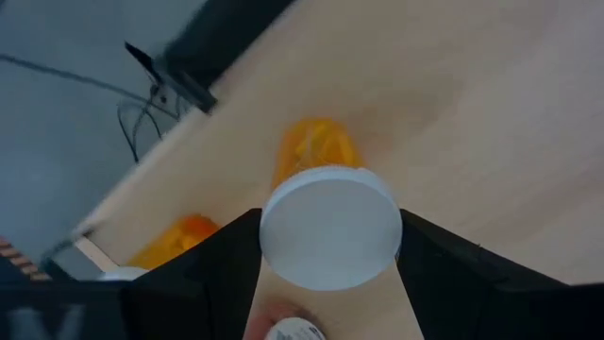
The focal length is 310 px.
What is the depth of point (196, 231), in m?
0.179
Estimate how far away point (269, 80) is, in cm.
15.7
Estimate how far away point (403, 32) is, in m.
0.143
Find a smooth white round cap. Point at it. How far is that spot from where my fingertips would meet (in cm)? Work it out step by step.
Where the fingertips would meet: at (332, 226), depth: about 11.0 cm
Smooth white round cap: at (332, 222), depth: about 9.1 cm
Forward = object depth - fingertip depth = 9.1 - 11.0 = -1.9 cm
Right of the fingertips: about -0.2 cm
Down from the fingertips: about -0.4 cm
Straight-line distance = sqrt(forward^2 + right^2 + down^2) = sqrt((-1.9)^2 + (-0.2)^2 + (-0.4)^2) = 2.0 cm
